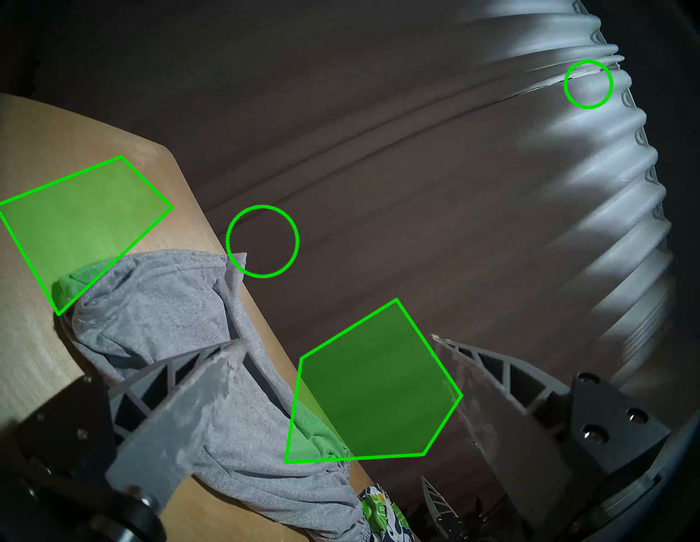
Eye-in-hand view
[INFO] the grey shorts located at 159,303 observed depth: 20.8 cm
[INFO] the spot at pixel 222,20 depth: 72.9 cm
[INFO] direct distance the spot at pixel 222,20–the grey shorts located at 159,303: 104.9 cm
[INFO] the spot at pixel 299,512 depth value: 21.2 cm
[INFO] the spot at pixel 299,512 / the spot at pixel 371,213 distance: 84.9 cm
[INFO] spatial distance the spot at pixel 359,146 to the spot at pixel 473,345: 89.1 cm
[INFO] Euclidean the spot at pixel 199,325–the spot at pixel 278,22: 102.3 cm
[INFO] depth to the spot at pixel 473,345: 105.7 cm
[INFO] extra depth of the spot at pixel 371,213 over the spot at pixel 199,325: 69.1 cm
